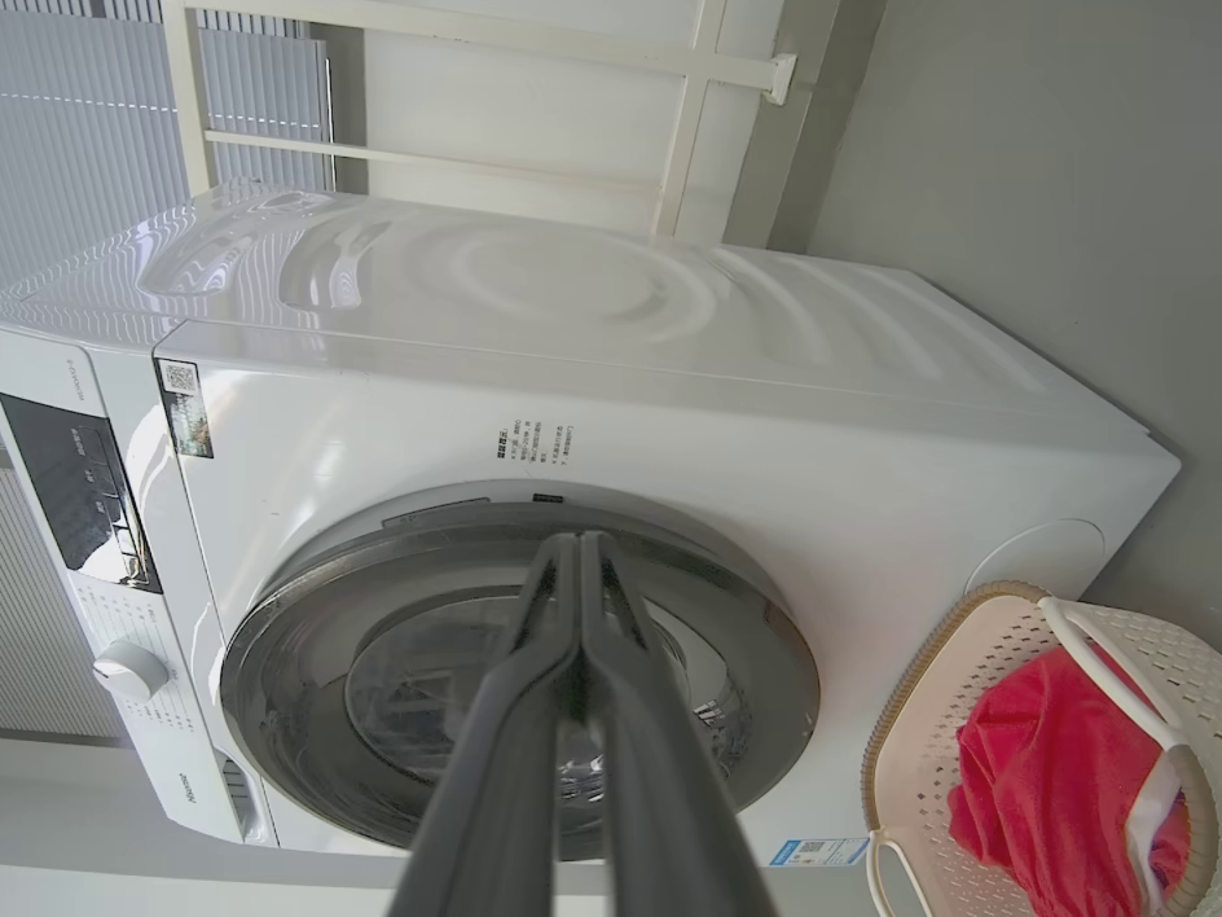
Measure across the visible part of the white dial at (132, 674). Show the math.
True size ≈ 5.3 cm
Endpoints: (106, 648), (152, 694)
Size in pixels = √((152 - 106)² + (694 - 648)²) = 65 px
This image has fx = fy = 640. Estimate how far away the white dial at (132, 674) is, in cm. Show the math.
Depth = focal length · true size / size in pixels = 640 · 5.3 / 65 = 52.2 cm
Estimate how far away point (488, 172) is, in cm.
112.4
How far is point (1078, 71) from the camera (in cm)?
61.7
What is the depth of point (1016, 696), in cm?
48.4
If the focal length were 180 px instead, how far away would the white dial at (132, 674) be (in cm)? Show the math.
Depth = focal length · true size / size in pixels = 180 · 5.3 / 65 = 14.7 cm
